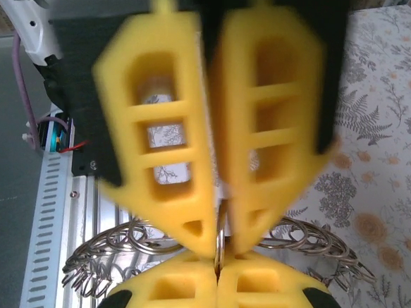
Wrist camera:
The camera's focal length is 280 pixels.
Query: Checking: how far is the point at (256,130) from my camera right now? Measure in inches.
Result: Approx. 2.5 inches
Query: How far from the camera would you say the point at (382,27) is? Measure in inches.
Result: Approx. 24.3 inches
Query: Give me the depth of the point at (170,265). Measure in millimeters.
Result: Approx. 75 millimeters
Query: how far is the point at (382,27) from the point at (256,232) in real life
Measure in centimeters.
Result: Approx. 74.5 centimeters
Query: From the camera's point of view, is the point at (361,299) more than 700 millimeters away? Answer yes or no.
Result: No
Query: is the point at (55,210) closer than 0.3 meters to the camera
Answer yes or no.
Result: No
